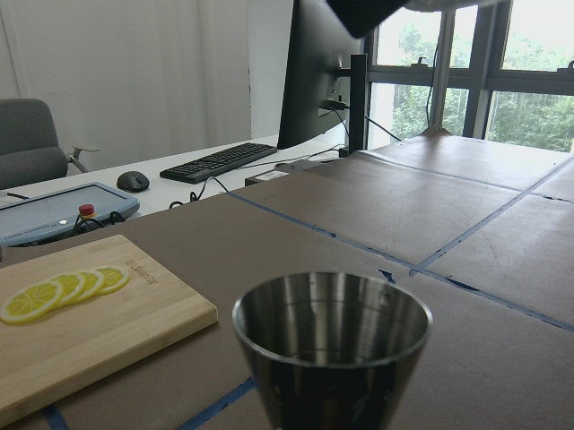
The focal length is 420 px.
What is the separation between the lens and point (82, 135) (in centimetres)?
240.5

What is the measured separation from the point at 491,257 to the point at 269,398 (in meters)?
0.465

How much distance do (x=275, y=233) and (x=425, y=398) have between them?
1.103 feet

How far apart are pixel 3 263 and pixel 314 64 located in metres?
0.738

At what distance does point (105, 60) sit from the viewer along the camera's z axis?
2.384 meters

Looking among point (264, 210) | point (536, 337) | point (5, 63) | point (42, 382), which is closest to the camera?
point (42, 382)

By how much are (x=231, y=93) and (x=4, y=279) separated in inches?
81.77

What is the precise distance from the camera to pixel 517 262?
0.531 m

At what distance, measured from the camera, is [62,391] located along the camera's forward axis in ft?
1.070

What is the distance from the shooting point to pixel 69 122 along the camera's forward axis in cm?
233.5

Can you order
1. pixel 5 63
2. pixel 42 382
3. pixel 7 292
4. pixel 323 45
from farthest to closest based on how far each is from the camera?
pixel 5 63 > pixel 323 45 > pixel 7 292 > pixel 42 382

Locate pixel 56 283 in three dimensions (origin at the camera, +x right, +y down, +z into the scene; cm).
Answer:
(-23.9, 6.9, 43.1)

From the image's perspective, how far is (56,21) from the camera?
7.078 feet

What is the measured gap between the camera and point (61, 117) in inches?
90.49

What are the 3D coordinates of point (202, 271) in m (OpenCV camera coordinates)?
(-0.105, 0.067, 0.513)

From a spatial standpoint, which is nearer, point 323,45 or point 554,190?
point 554,190

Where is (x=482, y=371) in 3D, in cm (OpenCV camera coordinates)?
(16.7, 13.2, 35.6)

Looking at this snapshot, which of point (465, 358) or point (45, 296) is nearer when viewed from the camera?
point (465, 358)

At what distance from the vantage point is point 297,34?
853 mm

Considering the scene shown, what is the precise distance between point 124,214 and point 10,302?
515 millimetres

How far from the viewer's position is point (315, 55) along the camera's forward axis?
95.1 centimetres

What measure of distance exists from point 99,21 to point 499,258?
2.484 meters

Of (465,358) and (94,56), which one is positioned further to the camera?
(94,56)
